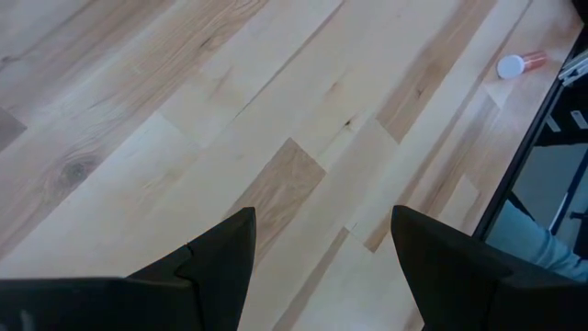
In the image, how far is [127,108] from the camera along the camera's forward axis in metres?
0.206

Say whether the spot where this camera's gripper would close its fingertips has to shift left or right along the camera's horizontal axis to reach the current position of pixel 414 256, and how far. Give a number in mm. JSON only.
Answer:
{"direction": "right", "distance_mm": 25}

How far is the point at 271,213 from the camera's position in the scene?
244 mm

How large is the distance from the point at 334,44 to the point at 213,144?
0.143 metres

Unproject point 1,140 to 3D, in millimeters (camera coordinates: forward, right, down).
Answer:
(179, -180, -17)

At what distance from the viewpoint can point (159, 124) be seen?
21.4cm

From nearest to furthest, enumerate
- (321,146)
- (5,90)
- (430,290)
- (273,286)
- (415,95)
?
(430,290)
(5,90)
(273,286)
(321,146)
(415,95)

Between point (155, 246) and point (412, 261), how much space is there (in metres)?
0.184

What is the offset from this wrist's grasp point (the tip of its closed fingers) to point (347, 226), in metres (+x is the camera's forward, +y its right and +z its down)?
(0.162, 0.036, 0.034)

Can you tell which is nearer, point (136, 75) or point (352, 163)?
point (136, 75)

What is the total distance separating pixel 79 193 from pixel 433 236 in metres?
0.213

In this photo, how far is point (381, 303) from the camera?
0.283m

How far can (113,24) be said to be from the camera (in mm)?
204

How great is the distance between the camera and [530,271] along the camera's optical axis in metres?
0.060

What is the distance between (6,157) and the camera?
0.591 ft

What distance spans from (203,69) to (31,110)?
0.111m

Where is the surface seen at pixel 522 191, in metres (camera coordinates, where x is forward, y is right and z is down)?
(1.659, 1.269, 0.131)

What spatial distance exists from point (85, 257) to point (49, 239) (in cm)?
2.4

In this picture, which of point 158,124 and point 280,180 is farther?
point 280,180

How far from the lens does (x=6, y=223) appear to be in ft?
0.589

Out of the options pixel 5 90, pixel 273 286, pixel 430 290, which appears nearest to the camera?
pixel 430 290

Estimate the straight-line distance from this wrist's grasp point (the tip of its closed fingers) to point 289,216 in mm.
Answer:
143

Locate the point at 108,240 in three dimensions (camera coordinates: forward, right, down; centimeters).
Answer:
(20.0, -12.7, 4.9)

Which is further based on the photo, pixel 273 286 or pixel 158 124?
pixel 273 286

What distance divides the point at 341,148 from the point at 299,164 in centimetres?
4.3

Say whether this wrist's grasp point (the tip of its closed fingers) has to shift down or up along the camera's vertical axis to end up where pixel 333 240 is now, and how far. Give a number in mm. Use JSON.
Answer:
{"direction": "down", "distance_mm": 45}

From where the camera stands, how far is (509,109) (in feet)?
1.194
